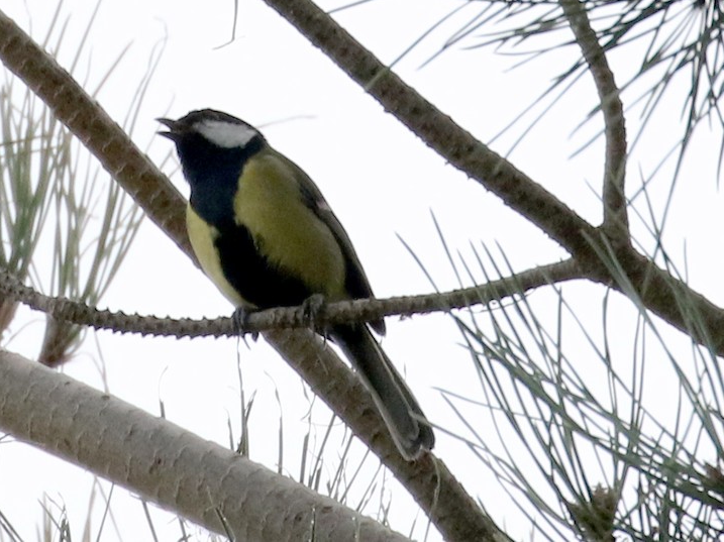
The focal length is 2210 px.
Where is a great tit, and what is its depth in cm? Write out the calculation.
Location: (282, 247)
Endpoints: (185, 117), (432, 446)
Size in pixels = √((432 − 185)² + (446 − 117)²) = 411 px
Actual size ≈ 15.4 cm
Distance = focal length × actual size / size in pixels = 2210 × 15.4 / 411 = 82.8 cm
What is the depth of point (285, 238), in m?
0.82
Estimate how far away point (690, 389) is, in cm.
52.0
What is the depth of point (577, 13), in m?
0.53
